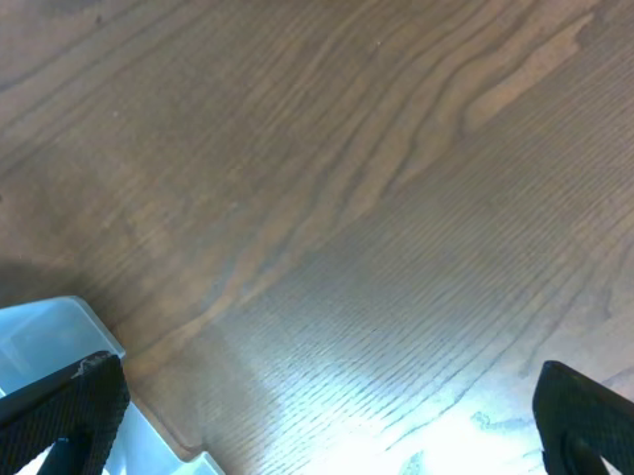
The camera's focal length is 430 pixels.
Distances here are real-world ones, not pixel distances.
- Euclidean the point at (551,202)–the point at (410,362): 16.2 cm.
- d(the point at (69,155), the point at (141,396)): 20.0 cm.
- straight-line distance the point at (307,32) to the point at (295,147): 8.4 cm.
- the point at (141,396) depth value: 34.9 cm.
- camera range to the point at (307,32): 31.4 cm.
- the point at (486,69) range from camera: 31.0 cm.
